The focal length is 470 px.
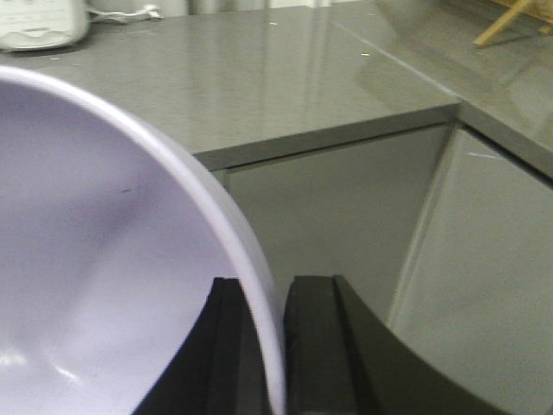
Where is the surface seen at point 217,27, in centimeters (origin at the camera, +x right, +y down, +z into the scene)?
(-14.4, -44.1, 113.1)

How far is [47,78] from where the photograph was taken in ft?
0.350

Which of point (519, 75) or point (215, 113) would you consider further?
point (519, 75)

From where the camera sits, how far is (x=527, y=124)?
807mm

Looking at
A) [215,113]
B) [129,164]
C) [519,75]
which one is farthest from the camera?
[519,75]

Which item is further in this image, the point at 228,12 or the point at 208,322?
the point at 228,12

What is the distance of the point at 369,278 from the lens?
115.5 centimetres

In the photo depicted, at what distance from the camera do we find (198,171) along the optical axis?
0.105 meters

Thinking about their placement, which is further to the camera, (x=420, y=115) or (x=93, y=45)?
(x=93, y=45)

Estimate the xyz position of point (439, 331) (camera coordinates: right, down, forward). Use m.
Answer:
(0.389, 0.296, 1.139)

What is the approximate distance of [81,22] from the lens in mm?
951

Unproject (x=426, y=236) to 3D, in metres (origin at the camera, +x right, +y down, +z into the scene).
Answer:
(0.346, 0.067, 1.085)

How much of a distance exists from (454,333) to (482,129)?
490 millimetres

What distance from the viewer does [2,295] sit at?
6.23 inches

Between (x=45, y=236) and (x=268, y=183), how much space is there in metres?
0.666

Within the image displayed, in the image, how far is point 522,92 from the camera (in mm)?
907

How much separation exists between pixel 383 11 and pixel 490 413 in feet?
4.475

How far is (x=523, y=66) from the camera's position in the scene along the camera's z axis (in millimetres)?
1008

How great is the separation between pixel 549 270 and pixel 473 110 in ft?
1.019

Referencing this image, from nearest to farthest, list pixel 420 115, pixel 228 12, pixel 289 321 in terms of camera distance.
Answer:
pixel 289 321 < pixel 420 115 < pixel 228 12

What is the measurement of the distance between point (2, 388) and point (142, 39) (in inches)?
39.91

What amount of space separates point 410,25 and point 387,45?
0.169m

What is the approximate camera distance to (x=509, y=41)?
1.131m
